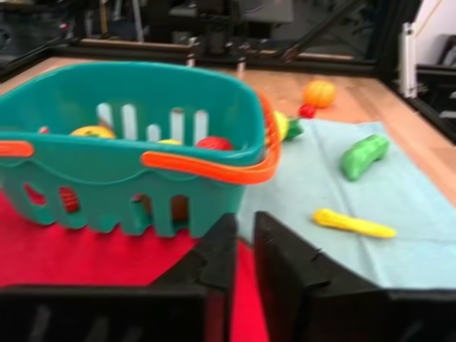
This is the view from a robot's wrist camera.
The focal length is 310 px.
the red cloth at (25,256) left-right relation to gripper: left
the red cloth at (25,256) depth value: 0.233 metres
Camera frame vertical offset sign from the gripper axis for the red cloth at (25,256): down
